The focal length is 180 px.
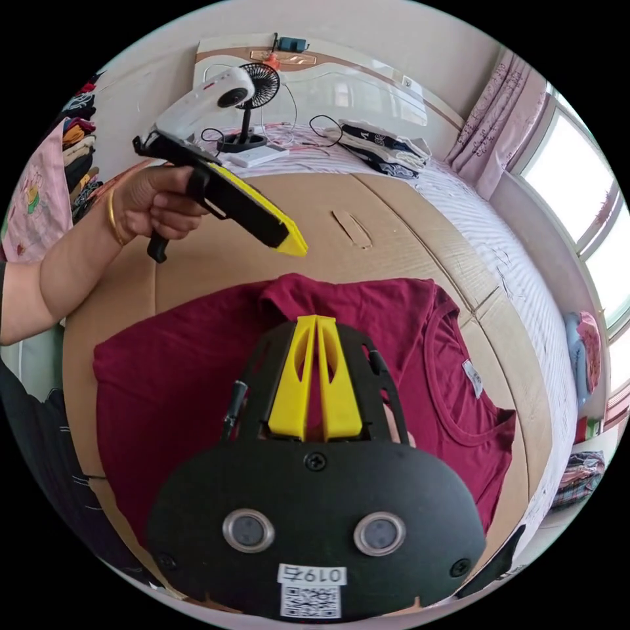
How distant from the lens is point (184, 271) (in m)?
0.322

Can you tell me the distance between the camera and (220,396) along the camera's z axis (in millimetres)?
239

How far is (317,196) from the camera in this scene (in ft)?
1.678

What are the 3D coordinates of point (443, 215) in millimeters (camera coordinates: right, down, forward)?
(628, -502, 681)

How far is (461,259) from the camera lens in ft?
1.752

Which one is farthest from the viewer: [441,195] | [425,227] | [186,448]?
[441,195]

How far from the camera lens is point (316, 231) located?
1.419 ft

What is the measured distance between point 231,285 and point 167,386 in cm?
21.3

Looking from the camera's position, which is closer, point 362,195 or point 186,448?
point 186,448

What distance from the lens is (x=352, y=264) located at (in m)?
0.407

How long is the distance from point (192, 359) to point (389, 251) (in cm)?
50.9

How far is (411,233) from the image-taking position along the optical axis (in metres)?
0.524

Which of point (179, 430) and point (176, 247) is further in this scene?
point (176, 247)

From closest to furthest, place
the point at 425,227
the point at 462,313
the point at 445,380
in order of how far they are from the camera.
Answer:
the point at 445,380, the point at 462,313, the point at 425,227

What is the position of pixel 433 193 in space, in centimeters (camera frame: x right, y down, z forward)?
(75.8, -79.6, 86.8)

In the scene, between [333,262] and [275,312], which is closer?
[275,312]

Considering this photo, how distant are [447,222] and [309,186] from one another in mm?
642

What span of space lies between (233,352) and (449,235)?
0.850 metres

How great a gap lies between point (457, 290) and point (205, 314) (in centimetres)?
64.3

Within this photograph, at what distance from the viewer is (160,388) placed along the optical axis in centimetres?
22.2

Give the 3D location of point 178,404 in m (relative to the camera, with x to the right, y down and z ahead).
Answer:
(-0.209, 0.131, 0.222)

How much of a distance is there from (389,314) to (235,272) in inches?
12.43

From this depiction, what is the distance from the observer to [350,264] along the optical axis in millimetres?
406
